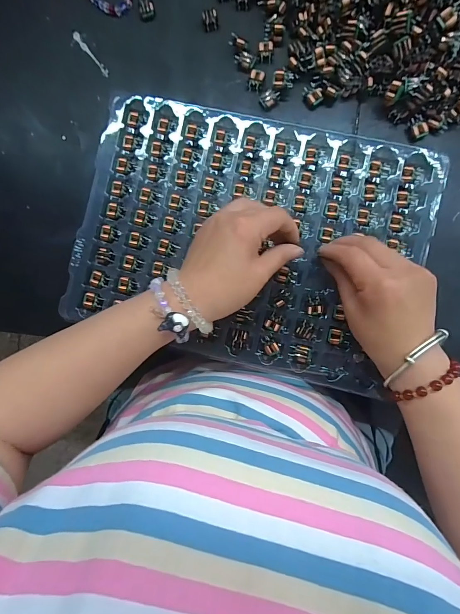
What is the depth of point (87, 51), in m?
0.340
